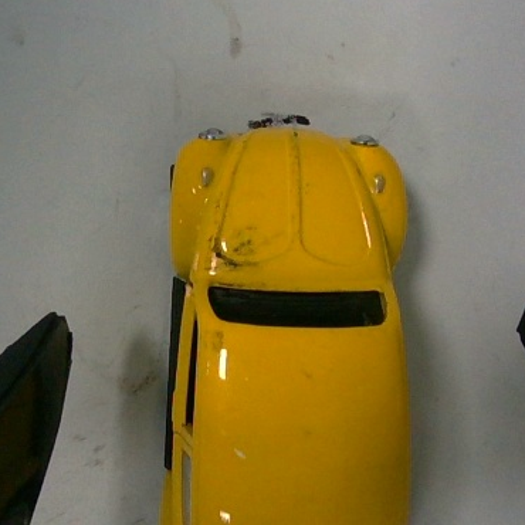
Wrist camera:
Q1. gap between jaw tips and the yellow beetle toy located at (290, 270)?
A1. 1.0 cm

